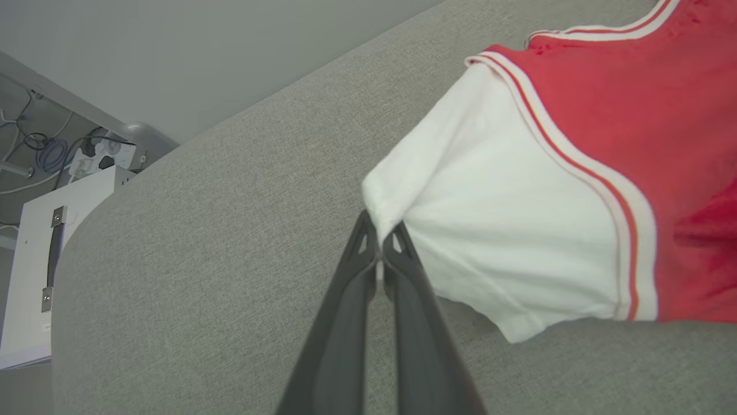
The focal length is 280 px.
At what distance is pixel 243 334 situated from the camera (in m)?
0.19

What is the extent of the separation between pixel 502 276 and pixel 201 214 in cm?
22.4

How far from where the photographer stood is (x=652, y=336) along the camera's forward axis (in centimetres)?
14.4

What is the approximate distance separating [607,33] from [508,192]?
17.8cm

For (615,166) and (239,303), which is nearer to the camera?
(615,166)

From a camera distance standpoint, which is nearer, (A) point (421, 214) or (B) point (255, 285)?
(A) point (421, 214)

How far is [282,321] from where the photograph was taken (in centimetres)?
18.4

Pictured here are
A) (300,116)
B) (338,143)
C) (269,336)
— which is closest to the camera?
(269,336)

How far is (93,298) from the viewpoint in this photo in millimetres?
232

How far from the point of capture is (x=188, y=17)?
14.20 inches

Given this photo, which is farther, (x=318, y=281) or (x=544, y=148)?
(x=318, y=281)

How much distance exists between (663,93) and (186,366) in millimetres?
358

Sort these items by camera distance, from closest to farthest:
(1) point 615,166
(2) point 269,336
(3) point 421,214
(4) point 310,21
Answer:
(3) point 421,214 → (1) point 615,166 → (2) point 269,336 → (4) point 310,21

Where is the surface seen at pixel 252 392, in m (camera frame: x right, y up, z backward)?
(-0.073, -0.123, -0.174)

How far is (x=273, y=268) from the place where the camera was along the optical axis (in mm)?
197

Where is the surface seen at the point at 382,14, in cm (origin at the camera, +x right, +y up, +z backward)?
(2.6, 31.5, -47.3)

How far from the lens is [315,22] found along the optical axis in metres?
0.44

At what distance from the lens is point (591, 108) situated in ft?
0.51

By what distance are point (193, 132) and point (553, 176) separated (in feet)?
1.91

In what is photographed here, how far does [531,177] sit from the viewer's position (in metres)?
0.13

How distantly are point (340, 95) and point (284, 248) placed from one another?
0.450 feet

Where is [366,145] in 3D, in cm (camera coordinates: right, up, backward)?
(-0.1, 4.1, -21.5)

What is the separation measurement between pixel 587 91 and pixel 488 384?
17.8 cm
